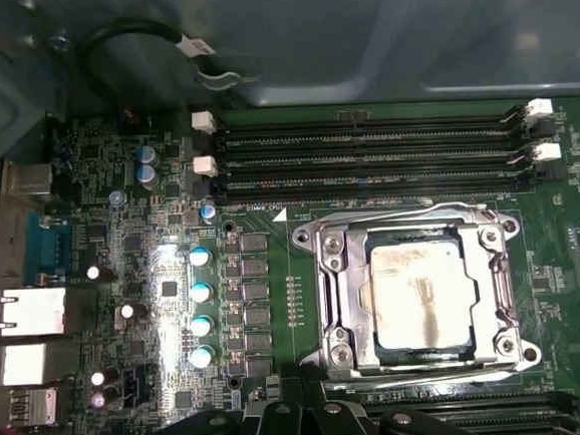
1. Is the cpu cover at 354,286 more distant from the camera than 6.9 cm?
Yes
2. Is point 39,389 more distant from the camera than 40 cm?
No
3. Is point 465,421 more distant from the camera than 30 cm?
No
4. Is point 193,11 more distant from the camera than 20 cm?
No
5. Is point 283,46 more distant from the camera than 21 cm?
No
